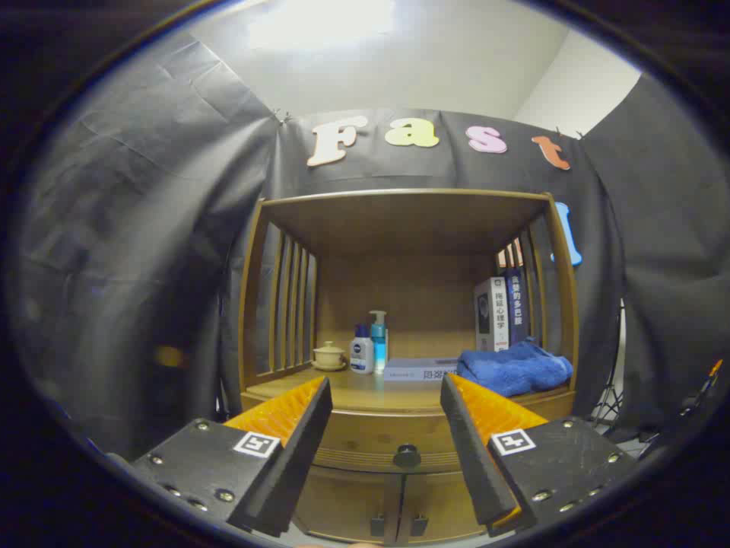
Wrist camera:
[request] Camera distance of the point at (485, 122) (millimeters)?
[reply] 854 mm
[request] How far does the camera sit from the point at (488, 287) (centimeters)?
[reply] 52.2 cm
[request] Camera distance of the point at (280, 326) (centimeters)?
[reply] 50.6 cm
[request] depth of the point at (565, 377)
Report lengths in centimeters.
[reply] 24.5 cm
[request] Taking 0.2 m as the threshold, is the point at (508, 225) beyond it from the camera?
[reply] Yes
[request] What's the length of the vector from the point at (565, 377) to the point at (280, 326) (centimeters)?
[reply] 54.3 cm
